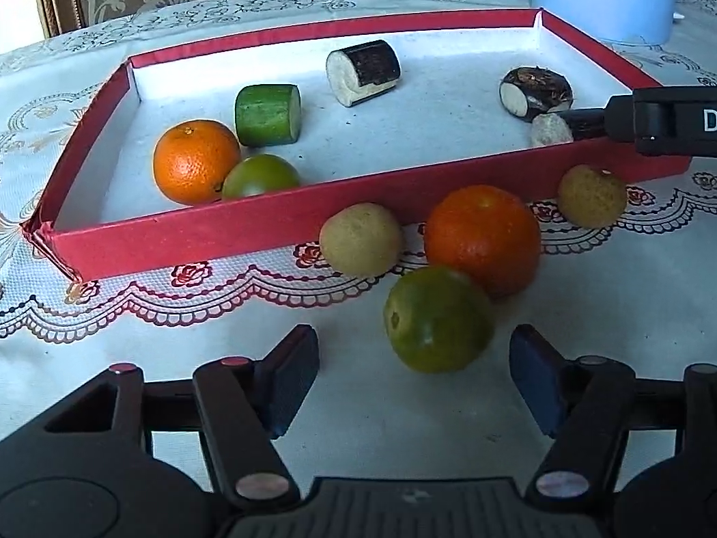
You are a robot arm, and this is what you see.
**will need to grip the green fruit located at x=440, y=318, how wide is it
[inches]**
1.3 in.

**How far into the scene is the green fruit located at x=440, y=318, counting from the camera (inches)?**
5.7 in.

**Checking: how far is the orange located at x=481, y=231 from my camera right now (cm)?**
17.6 cm.

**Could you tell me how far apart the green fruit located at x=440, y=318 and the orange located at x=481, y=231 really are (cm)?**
4.3 cm.

